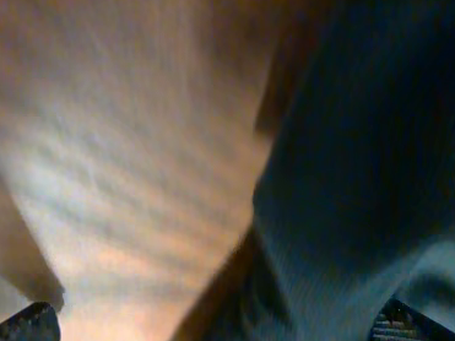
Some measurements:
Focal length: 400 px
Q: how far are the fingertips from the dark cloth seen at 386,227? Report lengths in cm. The gap is 4.8 cm.
